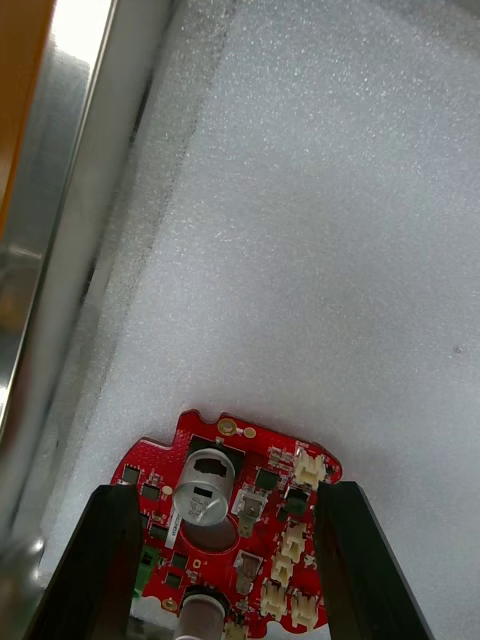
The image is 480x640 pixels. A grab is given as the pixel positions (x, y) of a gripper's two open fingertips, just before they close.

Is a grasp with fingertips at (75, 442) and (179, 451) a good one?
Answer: No

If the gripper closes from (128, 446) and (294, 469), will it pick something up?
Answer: Yes

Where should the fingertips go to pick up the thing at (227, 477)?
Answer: [[149, 452], [268, 494]]

